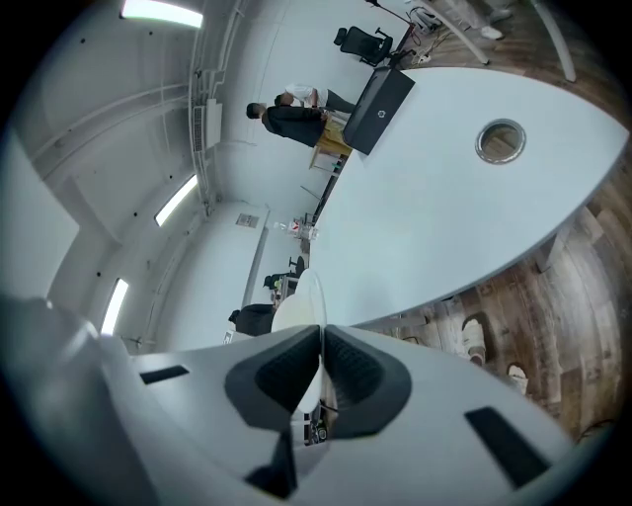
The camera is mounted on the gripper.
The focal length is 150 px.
Operator: distance camera the spot at <309, 181>
Robot: About 11.0 ft
Operator: How far is the spot at <238, 286> from the spot at <284, 173>?
Robot: About 8.6 ft
Operator: Please compute the straight-line distance between the spot at <309, 181> and the spot at <366, 222>.
Robot: About 11.2 ft
Operator: If I'm looking through this camera, how far away is the spot at <284, 173>?
Robot: About 10.5 ft
Operator: Which is nearer in depth, the spot at <454, 258> or the spot at <195, 246>?
Robot: The spot at <454, 258>
Operator: ok so the spot at <366, 222> and the spot at <205, 310>, which one is further away from the camera in this shot
Robot: The spot at <205, 310>
Operator: Along the viewing direction, how far away is the spot at <238, 286>?
Robot: About 8.4 ft
